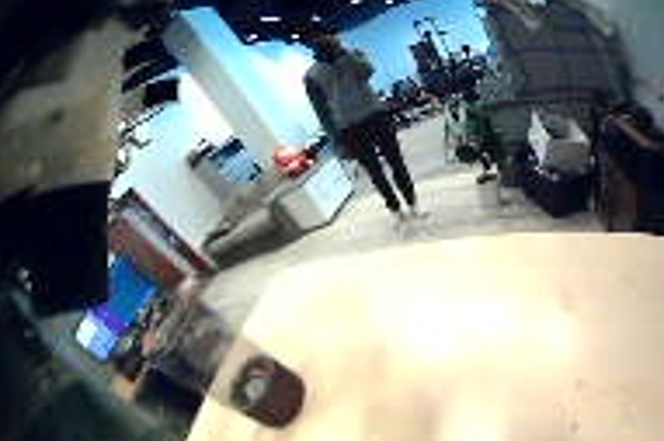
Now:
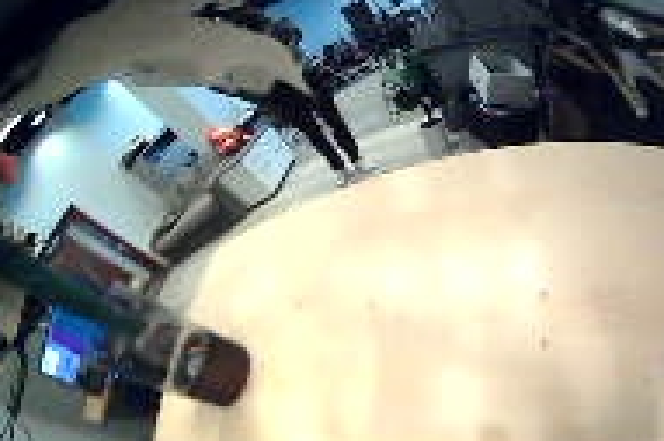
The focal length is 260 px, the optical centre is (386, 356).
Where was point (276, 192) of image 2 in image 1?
[331, 220]
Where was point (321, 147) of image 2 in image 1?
[380, 185]
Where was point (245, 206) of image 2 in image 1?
[300, 228]
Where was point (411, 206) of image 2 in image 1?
[468, 276]
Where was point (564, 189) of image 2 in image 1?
[606, 279]
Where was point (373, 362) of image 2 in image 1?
[417, 414]
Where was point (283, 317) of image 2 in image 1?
[337, 355]
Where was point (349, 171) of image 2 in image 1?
[404, 214]
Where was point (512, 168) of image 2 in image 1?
[562, 253]
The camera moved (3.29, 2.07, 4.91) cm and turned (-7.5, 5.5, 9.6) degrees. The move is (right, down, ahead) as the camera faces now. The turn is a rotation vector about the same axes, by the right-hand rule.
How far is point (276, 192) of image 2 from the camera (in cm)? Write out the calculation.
In image 1: (331, 220)
Lens distortion: too large to triangulate
Depth ≈ 234.7 cm
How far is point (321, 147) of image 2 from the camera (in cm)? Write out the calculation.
In image 1: (380, 185)
Lens distortion: too large to triangulate
Depth ≈ 157.1 cm
